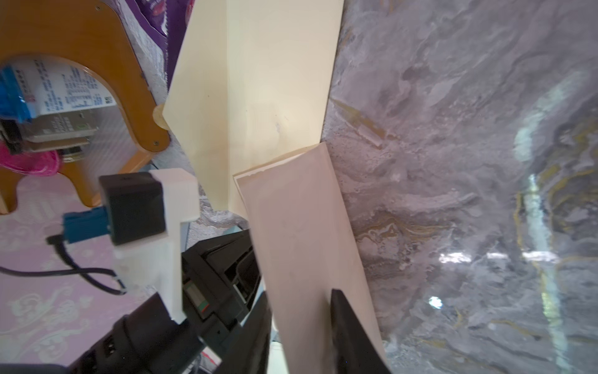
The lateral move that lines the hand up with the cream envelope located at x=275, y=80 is 0.022 m to the left.
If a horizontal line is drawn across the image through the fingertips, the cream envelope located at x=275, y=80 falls above it.
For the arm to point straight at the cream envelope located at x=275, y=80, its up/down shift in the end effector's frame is 0.081 m up.
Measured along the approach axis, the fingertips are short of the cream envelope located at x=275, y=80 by 0.134 m.
